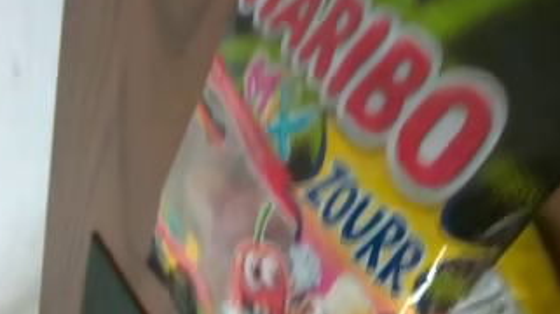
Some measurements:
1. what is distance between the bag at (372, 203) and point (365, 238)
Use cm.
0.7 cm
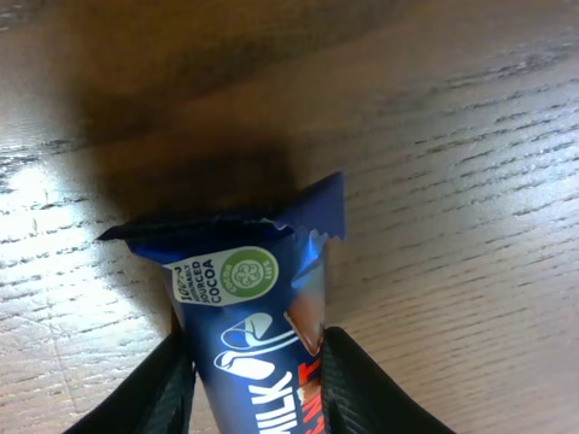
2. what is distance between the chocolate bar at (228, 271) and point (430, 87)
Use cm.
4.9 cm
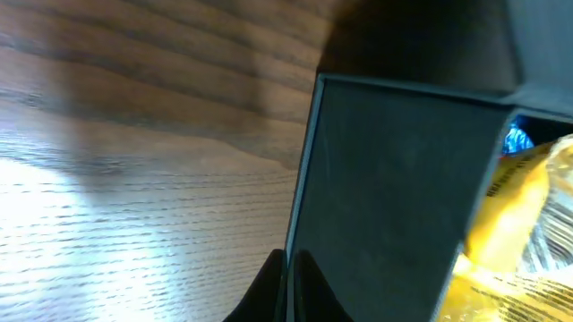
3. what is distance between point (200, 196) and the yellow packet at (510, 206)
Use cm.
11.6 cm
